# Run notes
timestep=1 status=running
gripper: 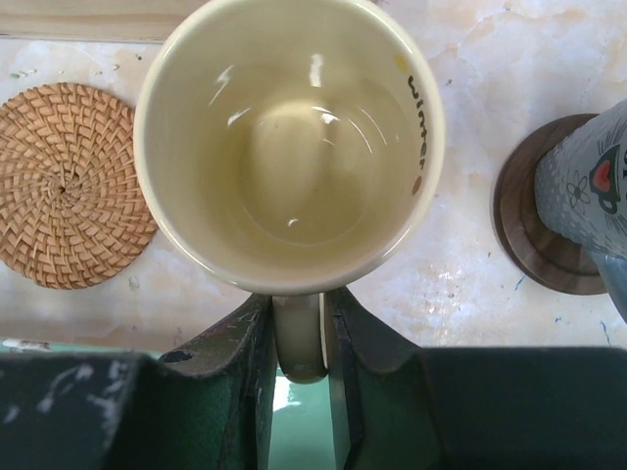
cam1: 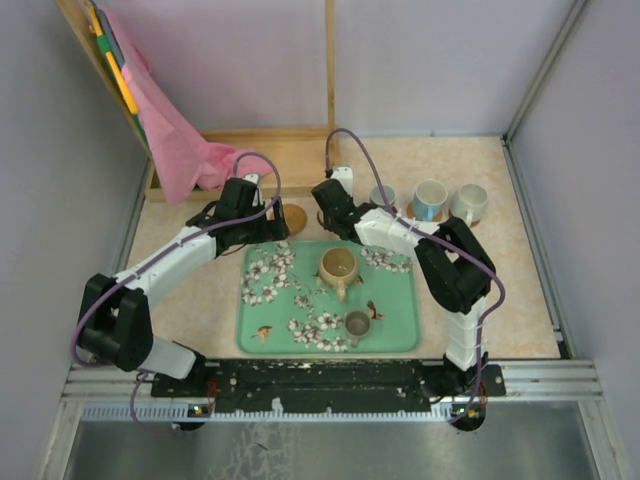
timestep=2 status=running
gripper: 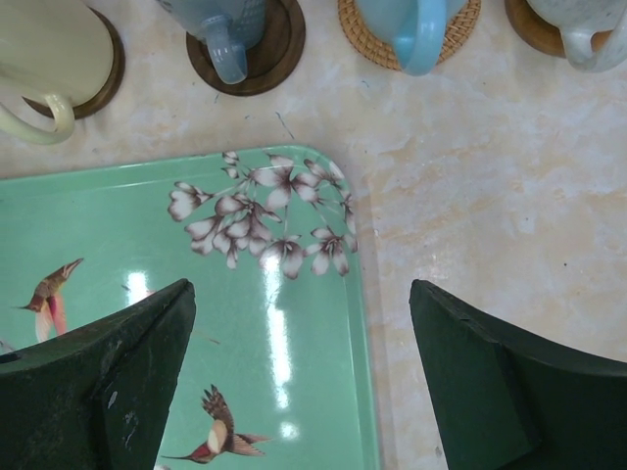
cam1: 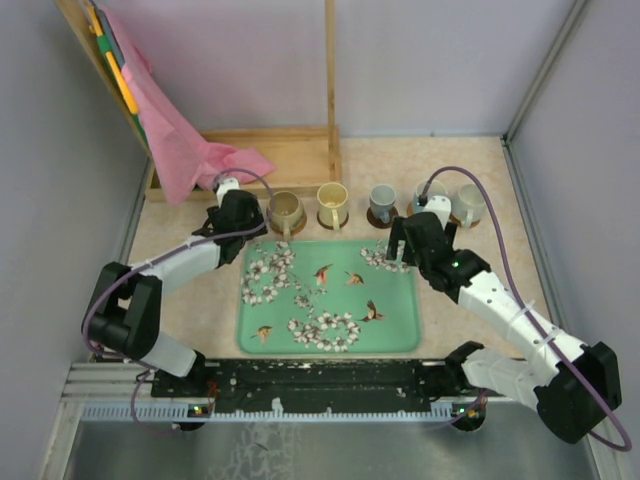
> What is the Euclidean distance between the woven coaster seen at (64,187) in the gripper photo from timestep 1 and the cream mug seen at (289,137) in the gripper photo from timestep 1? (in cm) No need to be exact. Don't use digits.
fourteen centimetres
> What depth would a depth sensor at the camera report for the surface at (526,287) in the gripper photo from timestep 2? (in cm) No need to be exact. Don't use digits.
twenty-seven centimetres
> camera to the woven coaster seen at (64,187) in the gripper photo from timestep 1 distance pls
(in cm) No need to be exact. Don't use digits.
twenty centimetres
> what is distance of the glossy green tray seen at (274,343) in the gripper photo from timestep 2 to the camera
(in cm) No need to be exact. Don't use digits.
twenty-eight centimetres
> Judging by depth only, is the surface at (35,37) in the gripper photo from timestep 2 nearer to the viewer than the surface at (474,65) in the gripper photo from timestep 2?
yes
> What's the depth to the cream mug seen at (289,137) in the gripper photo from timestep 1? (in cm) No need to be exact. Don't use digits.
fourteen centimetres
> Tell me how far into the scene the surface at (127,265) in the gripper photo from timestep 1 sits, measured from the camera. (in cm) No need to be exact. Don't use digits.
twenty centimetres
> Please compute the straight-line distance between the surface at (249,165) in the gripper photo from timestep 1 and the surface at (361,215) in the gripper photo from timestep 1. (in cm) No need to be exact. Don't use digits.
four centimetres
